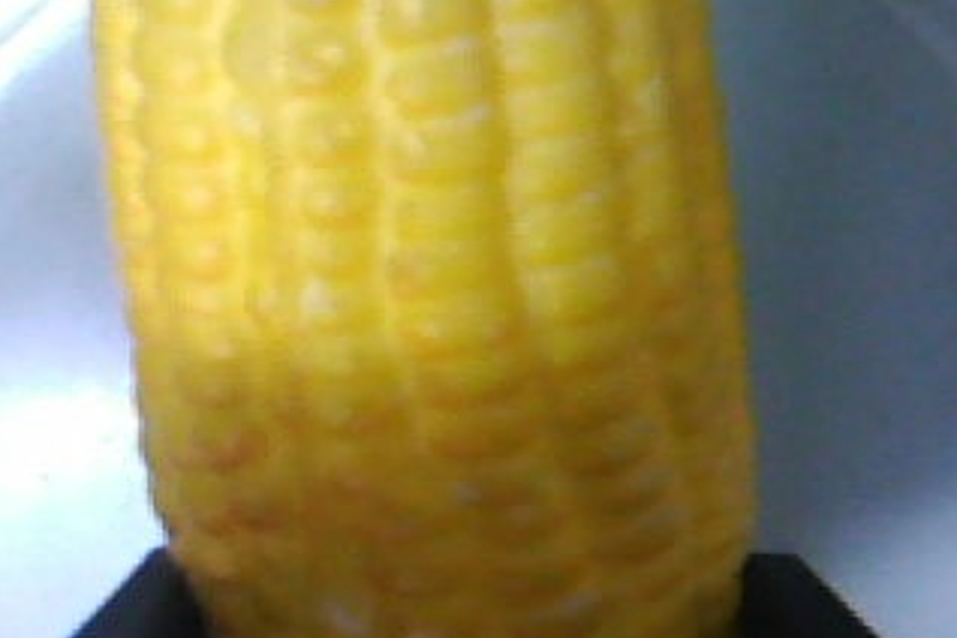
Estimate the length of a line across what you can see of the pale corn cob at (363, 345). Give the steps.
Physical size ≈ 4.1 cm
Opposite edges: (140, 370), (738, 304)
Size in the image = √((738 - 140)² + (370 - 304)²) = 602 px
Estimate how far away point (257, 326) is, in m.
0.093
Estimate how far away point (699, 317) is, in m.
0.099
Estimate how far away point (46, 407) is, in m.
0.167
